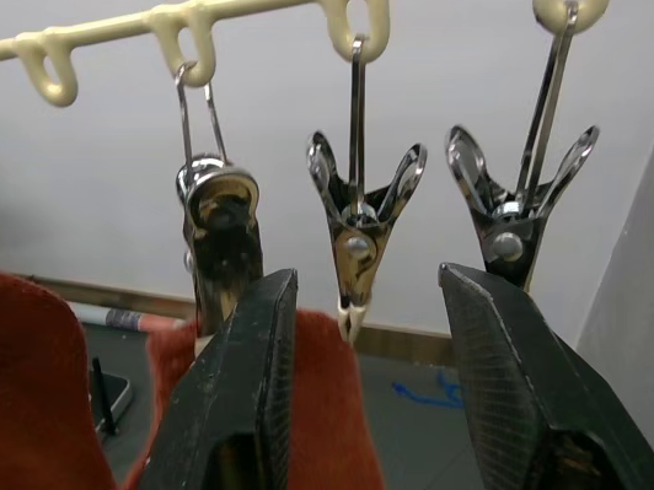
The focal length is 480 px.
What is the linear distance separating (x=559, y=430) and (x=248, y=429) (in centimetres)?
3.9

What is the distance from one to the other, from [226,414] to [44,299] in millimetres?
162

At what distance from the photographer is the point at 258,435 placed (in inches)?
2.41

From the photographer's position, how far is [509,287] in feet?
0.278

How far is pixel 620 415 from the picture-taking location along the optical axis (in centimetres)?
6.2

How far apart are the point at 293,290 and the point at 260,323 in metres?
0.020

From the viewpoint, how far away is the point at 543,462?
6.3 cm

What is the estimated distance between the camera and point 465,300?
0.092m

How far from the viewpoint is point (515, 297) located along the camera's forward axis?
81 mm

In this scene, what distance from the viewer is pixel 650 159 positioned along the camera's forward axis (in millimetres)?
775

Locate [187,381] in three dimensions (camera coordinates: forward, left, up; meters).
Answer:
(0.069, 0.020, -0.019)

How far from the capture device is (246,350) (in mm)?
72

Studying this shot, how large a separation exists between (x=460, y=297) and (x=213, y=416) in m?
0.055

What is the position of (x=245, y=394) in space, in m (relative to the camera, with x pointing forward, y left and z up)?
(0.065, 0.011, -0.020)

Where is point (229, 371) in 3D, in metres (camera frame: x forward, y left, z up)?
(0.068, 0.014, -0.018)

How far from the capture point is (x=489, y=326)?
0.078 metres

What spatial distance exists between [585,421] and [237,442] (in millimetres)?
44
